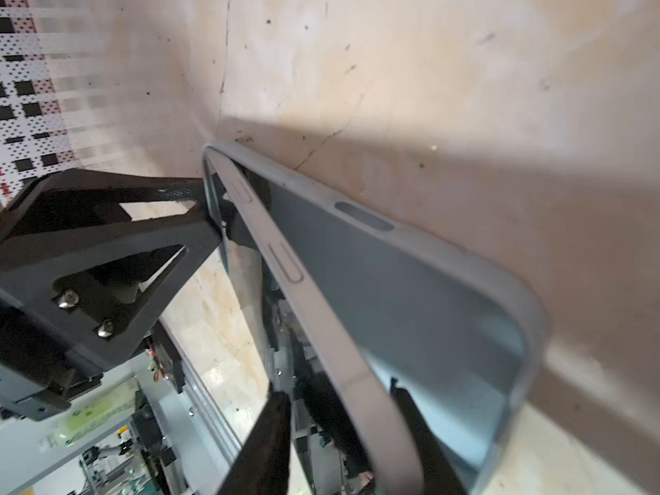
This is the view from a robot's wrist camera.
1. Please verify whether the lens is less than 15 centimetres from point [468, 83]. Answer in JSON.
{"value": true}
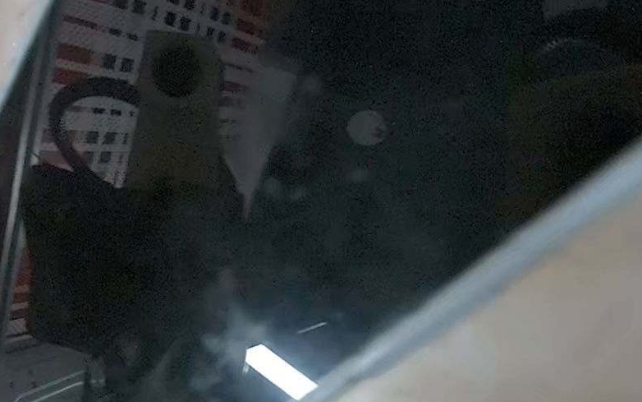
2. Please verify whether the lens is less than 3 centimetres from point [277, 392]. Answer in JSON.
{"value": false}
